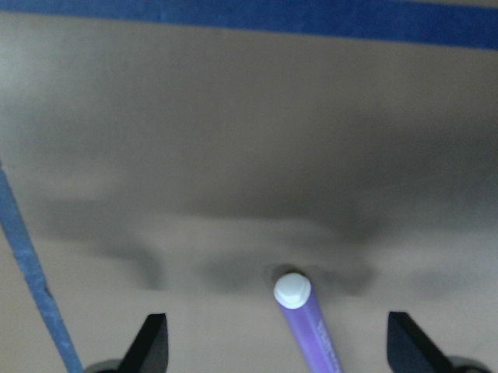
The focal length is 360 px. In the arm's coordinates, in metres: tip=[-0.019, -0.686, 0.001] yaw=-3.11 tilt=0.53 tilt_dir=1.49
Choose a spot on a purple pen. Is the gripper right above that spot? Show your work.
Purple pen: at (294, 294)
Spot straight below the gripper: (278, 308)
Offset right in the image ≈ 0.005 m
Offset up in the image ≈ 0.023 m
Image right, in the arm's axes = (cos(yaw), sin(yaw)) = (cos(-3.11), sin(-3.11)) = (-1.000, -0.032)
Image up, in the arm's axes = (-sin(yaw), cos(yaw)) = (0.032, -1.000)
Move = offset right × image right + offset up × image up = 0.005 × (-1.000, -0.032) + 0.023 × (0.032, -1.000) = (-0.004, -0.023) m
New position = tip + move = (-0.019, -0.686) + (-0.004, -0.023) = (-0.023, -0.709) m
Distance to move = √((-0.004)² + (-0.023)²) = 0.023 m
Lined up (within 0.02 m)? 0.023 ≥ 0.02, so no
